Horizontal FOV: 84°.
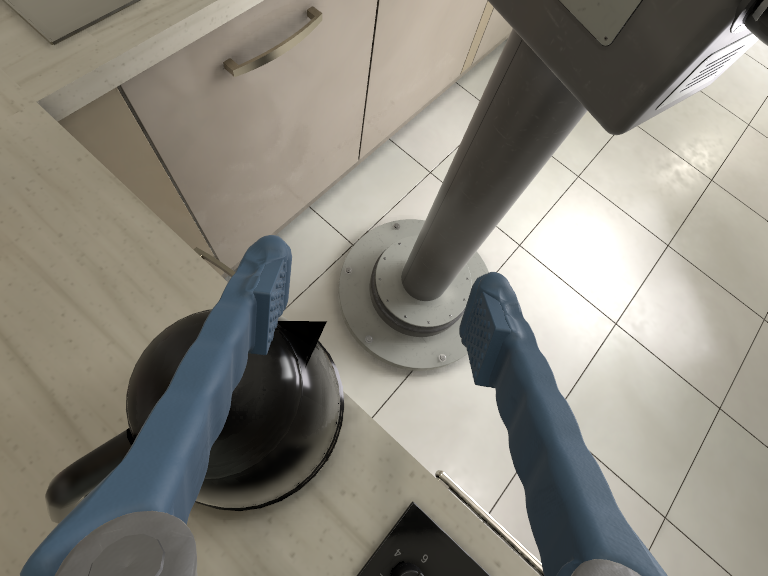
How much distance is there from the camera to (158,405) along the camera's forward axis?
0.294 ft

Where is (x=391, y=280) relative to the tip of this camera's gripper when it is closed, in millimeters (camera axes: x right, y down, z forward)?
(26, -25, 1165)

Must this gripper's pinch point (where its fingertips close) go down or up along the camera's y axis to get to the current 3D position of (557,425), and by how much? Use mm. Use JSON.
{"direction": "down", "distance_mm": 33}

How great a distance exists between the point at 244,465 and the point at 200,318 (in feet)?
0.314

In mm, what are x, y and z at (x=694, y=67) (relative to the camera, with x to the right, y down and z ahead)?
(285, -203, 390)

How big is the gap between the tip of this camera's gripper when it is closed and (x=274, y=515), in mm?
332

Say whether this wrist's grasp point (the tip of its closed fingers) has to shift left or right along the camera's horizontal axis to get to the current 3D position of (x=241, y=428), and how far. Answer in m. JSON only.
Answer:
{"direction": "left", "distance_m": 0.082}

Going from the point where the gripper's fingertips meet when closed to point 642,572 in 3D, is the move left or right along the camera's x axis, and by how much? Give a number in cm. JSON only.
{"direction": "right", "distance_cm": 4.8}

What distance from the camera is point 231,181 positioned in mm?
978

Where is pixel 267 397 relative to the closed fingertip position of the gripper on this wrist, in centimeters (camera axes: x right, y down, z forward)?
(-6.9, 6.5, 8.1)

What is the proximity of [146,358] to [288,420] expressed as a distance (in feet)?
0.313

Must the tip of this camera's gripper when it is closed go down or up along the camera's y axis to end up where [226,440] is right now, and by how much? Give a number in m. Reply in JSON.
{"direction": "down", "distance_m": 0.087}

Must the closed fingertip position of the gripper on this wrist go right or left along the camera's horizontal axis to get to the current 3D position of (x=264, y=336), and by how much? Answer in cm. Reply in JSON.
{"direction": "left", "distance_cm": 3.8}

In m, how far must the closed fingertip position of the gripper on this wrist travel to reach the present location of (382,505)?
0.326

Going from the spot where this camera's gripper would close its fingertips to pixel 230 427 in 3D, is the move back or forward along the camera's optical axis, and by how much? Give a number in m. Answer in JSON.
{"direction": "forward", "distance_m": 0.070}

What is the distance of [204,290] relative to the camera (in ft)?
1.550

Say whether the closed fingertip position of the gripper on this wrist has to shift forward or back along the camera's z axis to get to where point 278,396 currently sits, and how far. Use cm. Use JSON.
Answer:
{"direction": "forward", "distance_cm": 8.5}

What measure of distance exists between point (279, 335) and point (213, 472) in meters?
0.089

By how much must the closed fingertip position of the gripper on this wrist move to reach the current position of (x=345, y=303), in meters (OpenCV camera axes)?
(-0.124, 0.049, 1.218)

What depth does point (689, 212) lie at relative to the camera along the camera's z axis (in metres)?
1.779
